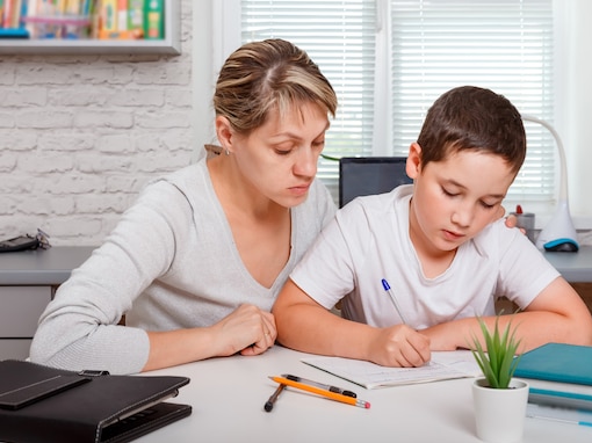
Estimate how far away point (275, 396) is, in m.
1.10
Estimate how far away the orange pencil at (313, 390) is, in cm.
113.3
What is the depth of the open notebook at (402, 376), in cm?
128.5
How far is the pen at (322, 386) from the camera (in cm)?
115.7
